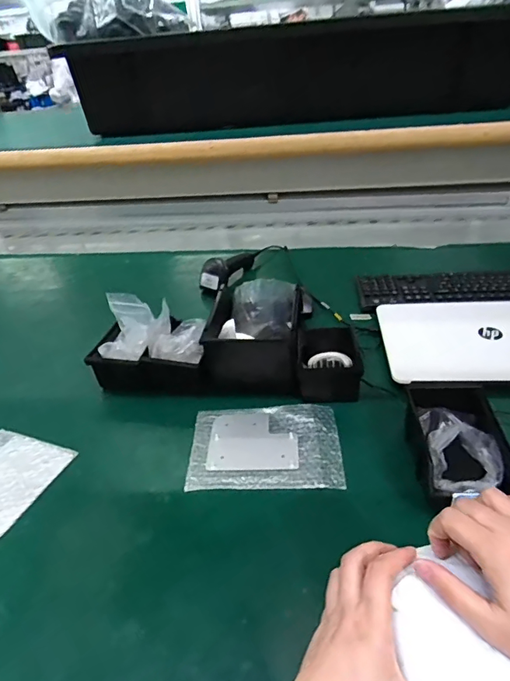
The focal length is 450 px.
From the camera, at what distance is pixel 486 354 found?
0.83 metres

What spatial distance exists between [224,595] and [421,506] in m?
0.25

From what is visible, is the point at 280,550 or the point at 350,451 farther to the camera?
the point at 350,451

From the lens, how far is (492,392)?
709mm

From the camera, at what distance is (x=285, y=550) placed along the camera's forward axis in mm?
534

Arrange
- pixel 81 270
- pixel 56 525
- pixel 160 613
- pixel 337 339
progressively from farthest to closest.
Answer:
pixel 81 270 > pixel 337 339 > pixel 56 525 > pixel 160 613

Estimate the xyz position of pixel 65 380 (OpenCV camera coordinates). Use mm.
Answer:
(-356, 75, 853)

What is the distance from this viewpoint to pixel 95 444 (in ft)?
2.33

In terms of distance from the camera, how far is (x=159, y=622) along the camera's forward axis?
496mm

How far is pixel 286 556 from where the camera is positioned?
529 millimetres

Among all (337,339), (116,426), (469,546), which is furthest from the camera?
(337,339)

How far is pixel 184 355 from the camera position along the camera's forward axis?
780 mm

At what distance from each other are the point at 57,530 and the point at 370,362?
54.6 cm

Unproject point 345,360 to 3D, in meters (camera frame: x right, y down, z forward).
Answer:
(0.151, 0.033, 0.757)

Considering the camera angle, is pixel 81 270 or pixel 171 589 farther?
pixel 81 270

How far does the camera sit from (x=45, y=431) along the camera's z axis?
0.75 meters

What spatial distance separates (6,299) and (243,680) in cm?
103.3

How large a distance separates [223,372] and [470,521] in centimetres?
47.2

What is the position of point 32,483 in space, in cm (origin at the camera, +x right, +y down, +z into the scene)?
(-32.3, 20.8, 65.7)

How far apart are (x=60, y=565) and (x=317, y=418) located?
1.319ft

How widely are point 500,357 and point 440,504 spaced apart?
0.40 metres

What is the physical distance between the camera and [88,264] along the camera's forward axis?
4.097 ft

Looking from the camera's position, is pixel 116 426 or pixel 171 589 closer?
pixel 171 589
